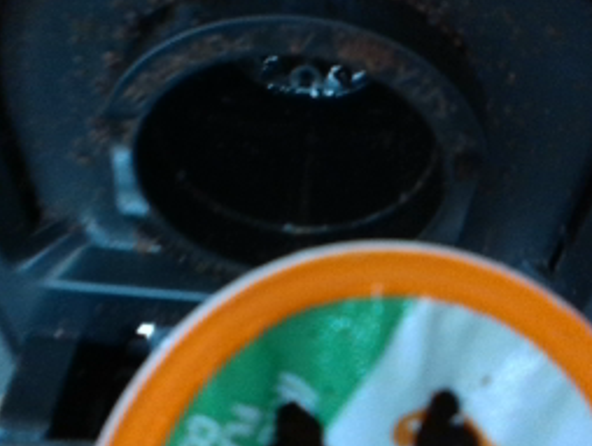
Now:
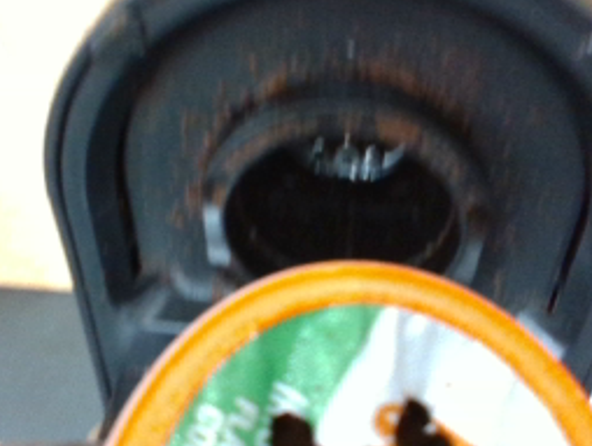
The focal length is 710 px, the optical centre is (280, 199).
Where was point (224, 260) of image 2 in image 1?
[140, 210]
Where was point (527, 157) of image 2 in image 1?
[538, 85]
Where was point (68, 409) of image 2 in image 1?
hidden
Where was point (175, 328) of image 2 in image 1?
[89, 288]
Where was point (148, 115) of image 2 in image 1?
[24, 20]
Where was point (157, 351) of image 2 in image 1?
[69, 313]
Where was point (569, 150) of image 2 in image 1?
out of view
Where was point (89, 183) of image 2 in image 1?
out of view
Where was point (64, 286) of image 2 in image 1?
hidden
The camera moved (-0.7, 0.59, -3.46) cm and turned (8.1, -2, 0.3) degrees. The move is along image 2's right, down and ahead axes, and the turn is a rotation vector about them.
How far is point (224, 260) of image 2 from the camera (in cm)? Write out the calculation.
Same point in image 1: (140, 210)
Lens distortion: small
With the camera's turn undone = (140, 210) rotated by (-8.1, 2, -0.3) degrees = (164, 312)
Shift in x = 164 - 224 = -60 px
Pixels from centre = 164 - 280 = -116 px
Depth = (focal length · move right - pixels from centre · move ahead) / shift = (710 · (-0.7) - (-116) · (-3.46)) / (-60) = (-497 - 401.36) / (-60) = -898.36 / (-60) = 15.0 cm
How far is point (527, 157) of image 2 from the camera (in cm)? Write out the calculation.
Same point in image 1: (538, 85)
Lens distortion: small
With the camera's turn undone = (538, 85) rotated by (-8.1, 2, -0.3) degrees = (563, 184)
Shift in x = 563 - 527 = 36 px
Pixels from centre = 563 - 280 = 283 px
Depth = (focal length · move right - pixels from centre · move ahead) / shift = (710 · (-0.7) - 283 · (-3.46)) / 36 = (-497 - (-979.18)) / 36 = 482.18 / 36 = 13.4 cm
